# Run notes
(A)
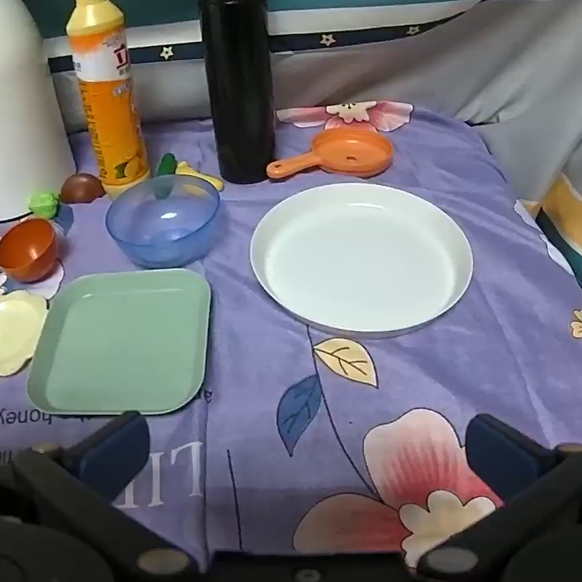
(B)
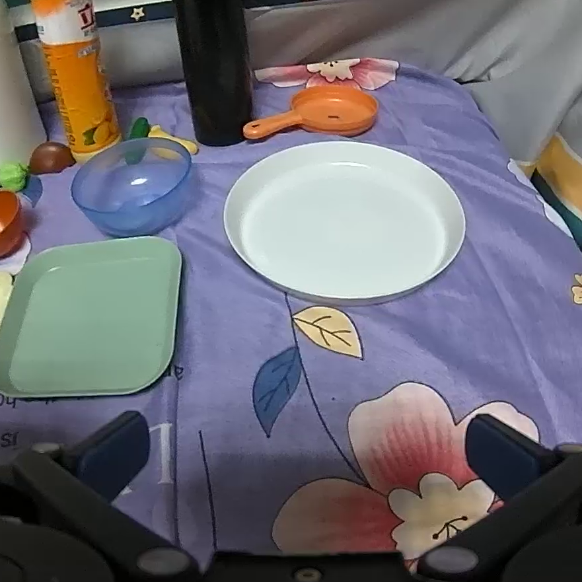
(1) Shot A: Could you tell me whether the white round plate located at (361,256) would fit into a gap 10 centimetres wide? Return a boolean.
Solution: False
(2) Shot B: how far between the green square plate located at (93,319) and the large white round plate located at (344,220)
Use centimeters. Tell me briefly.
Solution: I'd say 21.0 centimetres.
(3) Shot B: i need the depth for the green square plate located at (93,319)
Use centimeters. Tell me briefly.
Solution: 33.2 centimetres, roughly.
